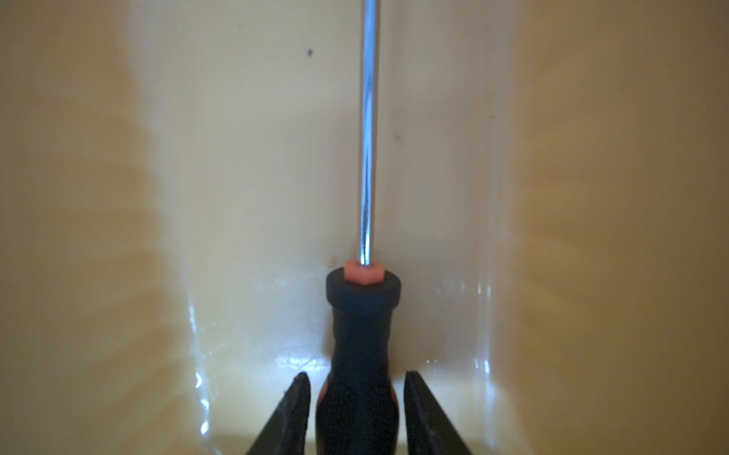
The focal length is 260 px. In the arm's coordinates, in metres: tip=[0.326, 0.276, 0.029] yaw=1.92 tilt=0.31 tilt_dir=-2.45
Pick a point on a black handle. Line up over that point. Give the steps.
Black handle: at (360, 334)
Going straight down, the gripper lands at: (360, 379)
Gap right in the picture ≈ 0.001 m
Gap up in the picture ≈ 0.021 m
Picture right, in the arm's axes = (cos(yaw), sin(yaw)) = (cos(1.92), sin(1.92)) = (-0.342, 0.940)
Picture up, in the arm's axes = (-sin(yaw), cos(yaw)) = (-0.940, -0.342)
Move = gap right · picture right + gap up · picture up = 0.001 · (-0.342, 0.940) + 0.021 · (-0.940, -0.342) = (-0.020, -0.006) m
New position = tip + move = (0.326, 0.276) + (-0.020, -0.006) = (0.306, 0.270) m
Distance to move = √((-0.020)² + (-0.006)²) = 0.021 m
Lined up before moving (within 0.02 m)? 0.021 ≥ 0.02, so no
